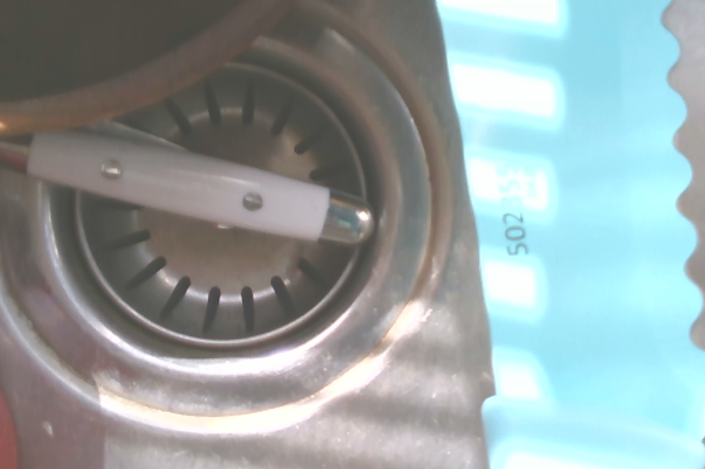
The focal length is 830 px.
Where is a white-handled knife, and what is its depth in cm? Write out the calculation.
Location: (199, 188)
Edges: (33, 139), (370, 233)
Size in the image = √((370 − 33)² + (233 − 139)²) = 350 px
Physical size ≈ 8.5 cm
Depth = focal length × physical size ÷ size in the image = 830 × 8.5 ÷ 350 = 20.2 cm
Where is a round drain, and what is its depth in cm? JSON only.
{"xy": [218, 242], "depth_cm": 22.1}
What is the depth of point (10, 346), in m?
0.21
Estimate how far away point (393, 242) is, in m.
0.21
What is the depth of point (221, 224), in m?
0.23
